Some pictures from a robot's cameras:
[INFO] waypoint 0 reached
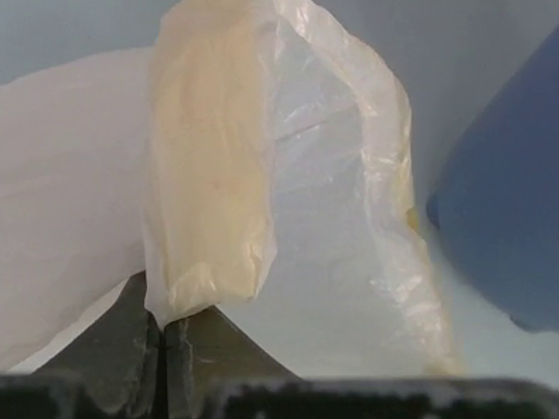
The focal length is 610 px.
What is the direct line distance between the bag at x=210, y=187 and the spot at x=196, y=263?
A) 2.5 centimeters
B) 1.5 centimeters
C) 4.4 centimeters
B
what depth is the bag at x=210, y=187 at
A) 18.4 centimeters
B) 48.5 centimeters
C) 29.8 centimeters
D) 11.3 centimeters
D
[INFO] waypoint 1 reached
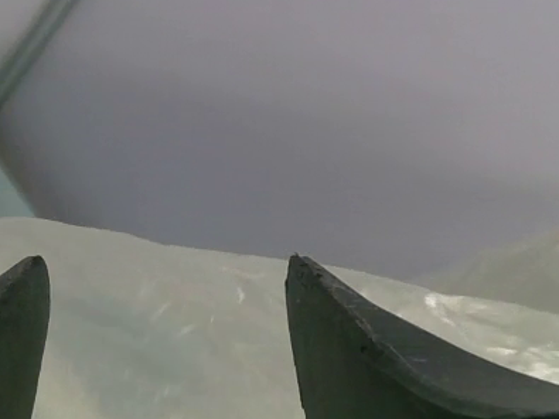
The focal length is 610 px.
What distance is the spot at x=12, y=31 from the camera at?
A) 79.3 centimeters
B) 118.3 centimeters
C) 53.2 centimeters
A
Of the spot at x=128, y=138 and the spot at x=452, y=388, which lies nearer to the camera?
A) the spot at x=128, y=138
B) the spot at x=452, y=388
B
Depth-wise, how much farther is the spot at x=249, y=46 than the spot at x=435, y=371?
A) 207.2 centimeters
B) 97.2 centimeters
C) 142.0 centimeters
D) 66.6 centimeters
D
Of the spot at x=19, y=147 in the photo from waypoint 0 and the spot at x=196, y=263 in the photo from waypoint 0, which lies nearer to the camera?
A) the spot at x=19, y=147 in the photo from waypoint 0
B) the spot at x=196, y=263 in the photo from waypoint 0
B
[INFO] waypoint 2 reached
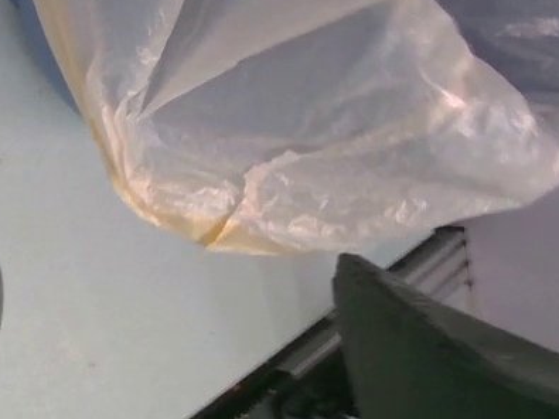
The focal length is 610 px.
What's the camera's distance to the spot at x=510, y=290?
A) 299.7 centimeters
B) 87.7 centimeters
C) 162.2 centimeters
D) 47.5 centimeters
B
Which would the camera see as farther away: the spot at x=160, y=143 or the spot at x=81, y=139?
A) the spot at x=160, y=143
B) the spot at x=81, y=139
B
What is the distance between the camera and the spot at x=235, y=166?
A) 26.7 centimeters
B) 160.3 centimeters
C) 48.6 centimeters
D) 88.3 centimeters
A
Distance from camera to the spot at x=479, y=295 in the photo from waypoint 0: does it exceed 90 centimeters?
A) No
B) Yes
A
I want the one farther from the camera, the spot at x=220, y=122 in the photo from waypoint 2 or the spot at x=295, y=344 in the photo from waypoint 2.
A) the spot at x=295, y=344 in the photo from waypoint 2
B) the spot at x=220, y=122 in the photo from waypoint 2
A
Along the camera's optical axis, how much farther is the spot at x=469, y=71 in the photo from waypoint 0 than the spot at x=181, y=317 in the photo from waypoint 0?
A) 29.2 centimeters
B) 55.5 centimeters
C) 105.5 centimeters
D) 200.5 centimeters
B
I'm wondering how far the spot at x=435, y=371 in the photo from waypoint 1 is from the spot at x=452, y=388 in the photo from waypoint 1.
0.8 centimeters.
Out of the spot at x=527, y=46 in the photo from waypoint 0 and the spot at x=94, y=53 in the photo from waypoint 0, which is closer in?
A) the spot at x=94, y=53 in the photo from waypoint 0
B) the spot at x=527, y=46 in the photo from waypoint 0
A
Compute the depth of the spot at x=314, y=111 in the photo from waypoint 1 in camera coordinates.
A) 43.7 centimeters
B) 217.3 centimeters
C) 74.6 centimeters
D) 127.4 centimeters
C
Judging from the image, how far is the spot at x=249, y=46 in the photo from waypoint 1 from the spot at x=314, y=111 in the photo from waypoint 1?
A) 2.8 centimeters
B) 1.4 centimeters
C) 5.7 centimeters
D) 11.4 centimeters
D
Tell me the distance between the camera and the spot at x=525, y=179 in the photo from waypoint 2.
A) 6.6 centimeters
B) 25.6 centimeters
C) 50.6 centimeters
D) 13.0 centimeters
B
